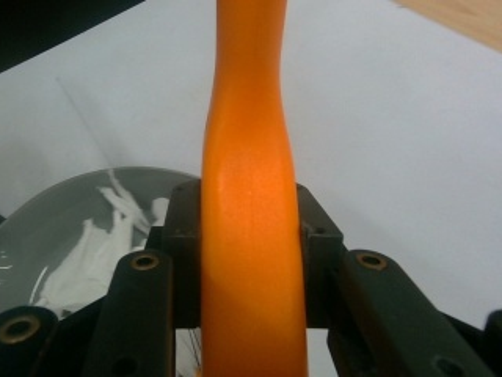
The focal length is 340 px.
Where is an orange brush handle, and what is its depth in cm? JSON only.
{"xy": [254, 321], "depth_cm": 7.2}
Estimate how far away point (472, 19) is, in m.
0.313
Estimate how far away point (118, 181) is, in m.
0.223
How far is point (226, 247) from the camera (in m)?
0.077
